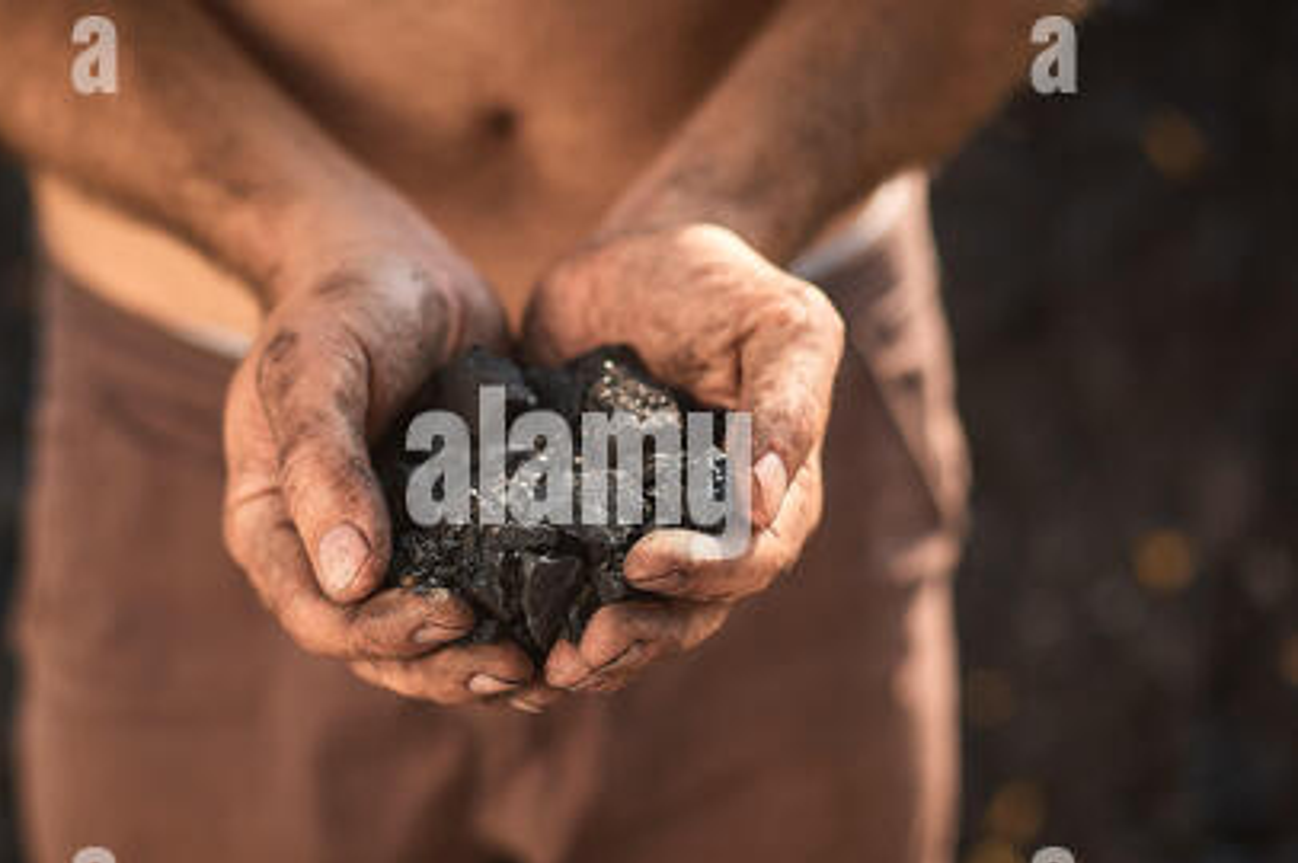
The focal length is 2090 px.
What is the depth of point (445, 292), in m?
0.74
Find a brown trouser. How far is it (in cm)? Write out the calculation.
Location: (487, 794)
Edge pixels: (20, 704), (954, 711)
Size in pixels = √((954 - 20)² + (711 - 704)²) = 934 px
Physical size ≈ 37.0 cm
Depth = focal length × physical size / size in pixels = 2090 × 37.0 / 934 = 82.8 cm
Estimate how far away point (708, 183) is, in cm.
75.7
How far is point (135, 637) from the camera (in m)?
0.83
